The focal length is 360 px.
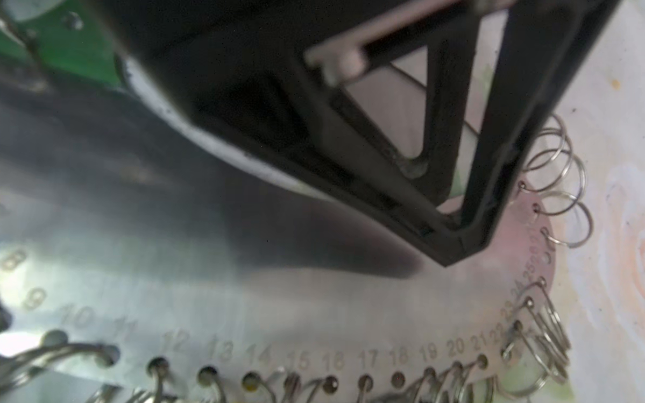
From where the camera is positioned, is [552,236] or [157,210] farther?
[552,236]

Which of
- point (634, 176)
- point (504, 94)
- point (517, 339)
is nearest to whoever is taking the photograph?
point (504, 94)

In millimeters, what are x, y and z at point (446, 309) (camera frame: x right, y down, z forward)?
(39, 32, 108)

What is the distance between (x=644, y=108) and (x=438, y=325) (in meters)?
0.168

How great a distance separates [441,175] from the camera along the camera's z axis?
0.108 m

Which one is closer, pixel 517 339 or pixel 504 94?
pixel 504 94

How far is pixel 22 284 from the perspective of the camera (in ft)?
0.283

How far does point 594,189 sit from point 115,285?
0.176 metres

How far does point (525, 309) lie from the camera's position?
115 mm

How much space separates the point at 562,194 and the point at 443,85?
0.086m

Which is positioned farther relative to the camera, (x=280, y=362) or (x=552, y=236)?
(x=552, y=236)

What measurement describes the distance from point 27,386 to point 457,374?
104mm

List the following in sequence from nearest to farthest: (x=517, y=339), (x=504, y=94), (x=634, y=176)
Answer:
(x=504, y=94) < (x=517, y=339) < (x=634, y=176)

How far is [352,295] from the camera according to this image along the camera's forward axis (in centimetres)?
10.3

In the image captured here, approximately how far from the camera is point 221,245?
98mm

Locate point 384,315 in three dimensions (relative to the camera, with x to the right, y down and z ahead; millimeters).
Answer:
(19, 32, 104)

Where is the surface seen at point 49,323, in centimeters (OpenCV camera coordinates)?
(-5.5, 2.4, 8.6)

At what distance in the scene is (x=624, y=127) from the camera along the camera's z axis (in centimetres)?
15.8

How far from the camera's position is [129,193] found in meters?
0.095

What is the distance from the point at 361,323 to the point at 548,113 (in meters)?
0.070

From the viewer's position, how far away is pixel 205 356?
0.091 meters

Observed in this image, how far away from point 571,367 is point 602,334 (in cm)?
2.2

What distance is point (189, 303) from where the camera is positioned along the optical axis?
9.3 centimetres
